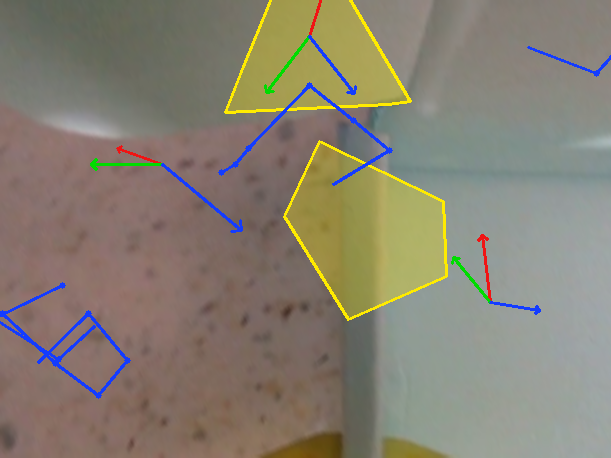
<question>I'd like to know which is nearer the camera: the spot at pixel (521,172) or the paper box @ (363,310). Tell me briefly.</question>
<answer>It's the paper box @ (363,310).</answer>
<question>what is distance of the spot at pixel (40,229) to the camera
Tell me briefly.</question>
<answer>That's 4.5 inches.</answer>
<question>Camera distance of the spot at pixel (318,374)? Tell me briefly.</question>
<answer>Somewhere near 4.7 inches.</answer>
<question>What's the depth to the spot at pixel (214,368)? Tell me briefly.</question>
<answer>Depth: 4.6 inches.</answer>
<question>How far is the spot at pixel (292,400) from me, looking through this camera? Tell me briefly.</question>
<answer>The camera is 4.7 inches from the spot at pixel (292,400).</answer>
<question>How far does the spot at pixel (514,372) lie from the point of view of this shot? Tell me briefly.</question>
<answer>Roughly 4.3 inches from the viewpoint.</answer>
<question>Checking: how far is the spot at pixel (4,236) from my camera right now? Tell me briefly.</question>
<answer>It's about 4.4 inches away.</answer>
